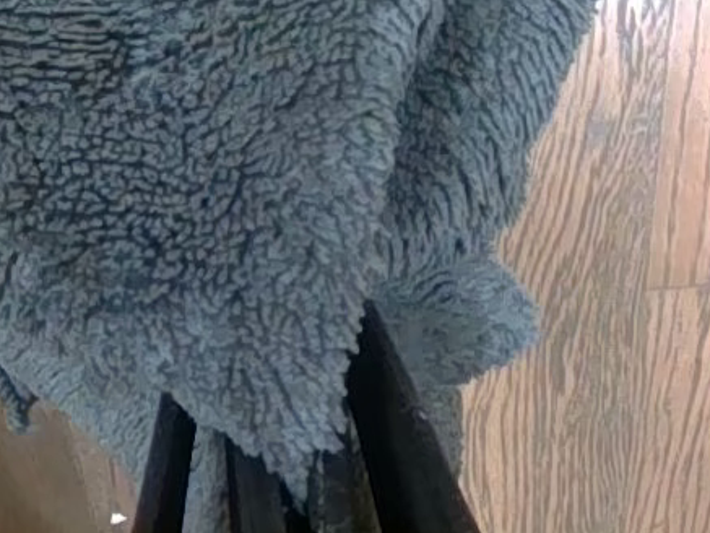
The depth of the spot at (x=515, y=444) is 50.4 centimetres.
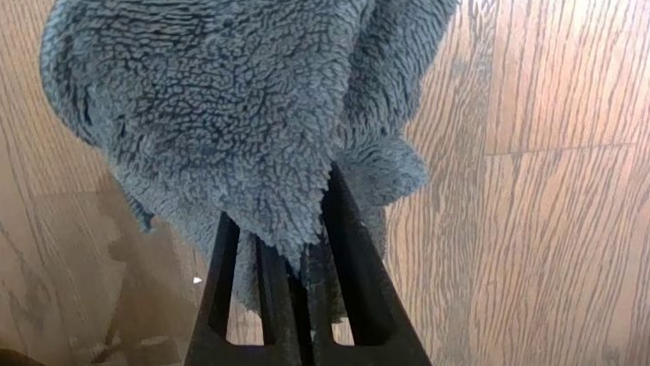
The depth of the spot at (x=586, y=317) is 57.1 centimetres.
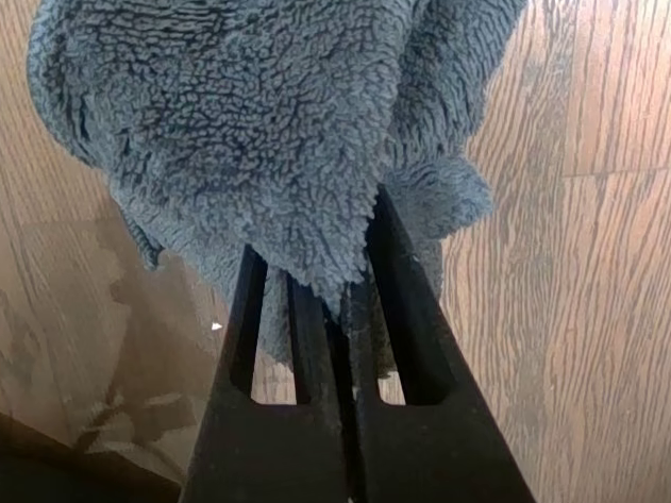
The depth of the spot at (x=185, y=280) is 49.3 centimetres.
